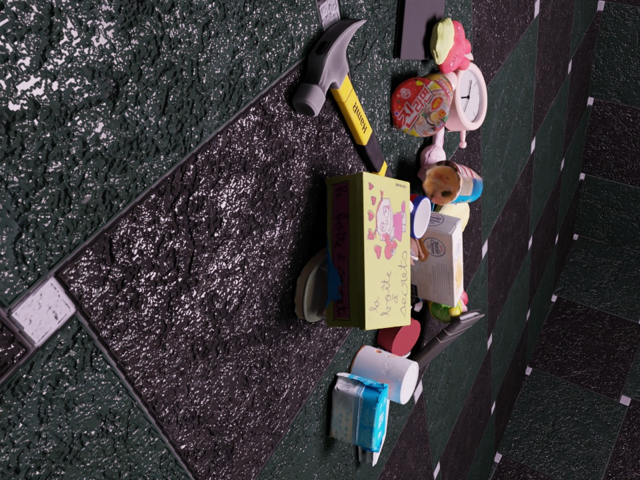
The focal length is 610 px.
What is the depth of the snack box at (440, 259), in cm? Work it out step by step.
Opposite edges: (436, 212), (436, 302)
Real span ≈ 18.6 cm
Apparent span = 302 − 212 = 90 px
Distance from the camera = focal length × real span / apparent span = 610 × 18.6 / 90 = 126.1 cm
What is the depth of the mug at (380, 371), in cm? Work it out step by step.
Opposite edges: (352, 361), (416, 385)
Real span ≈ 12.7 cm
Apparent span = √((416 − 352)² + (385 − 361)²) = 68 px
Distance from the camera = focal length × real span / apparent span = 610 × 12.7 / 68 = 113.9 cm
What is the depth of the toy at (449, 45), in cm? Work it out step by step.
Opposite edges: (449, 17), (449, 73)
Real span ≈ 10.0 cm
Apparent span = 73 − 17 = 56 px
Distance from the camera = focal length × real span / apparent span = 610 × 10.0 / 56 = 108.9 cm
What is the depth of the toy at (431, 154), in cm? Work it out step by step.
Opposite edges: (443, 127), (422, 180)
Real span ≈ 11.1 cm
Apparent span = √((443 − 422)² + (180 − 127)²) = 57 px
Distance from the camera = focal length × real span / apparent span = 610 × 11.1 / 57 = 118.8 cm
